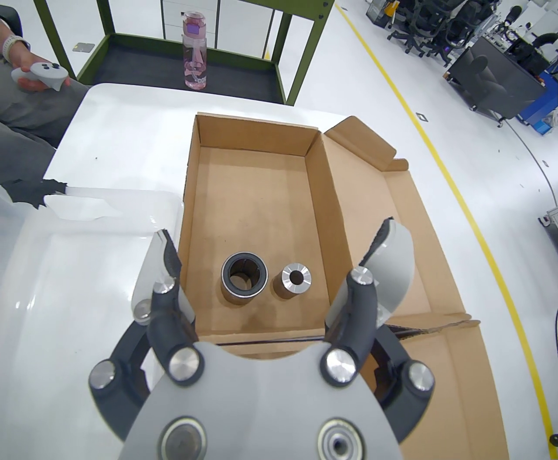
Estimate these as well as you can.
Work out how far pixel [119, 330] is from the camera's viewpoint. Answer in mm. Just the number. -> 243
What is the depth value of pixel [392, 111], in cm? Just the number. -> 187.5
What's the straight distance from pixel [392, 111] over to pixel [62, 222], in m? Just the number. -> 2.377
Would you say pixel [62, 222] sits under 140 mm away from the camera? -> nope
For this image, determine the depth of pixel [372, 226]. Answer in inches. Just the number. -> 13.1
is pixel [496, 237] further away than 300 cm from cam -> nope
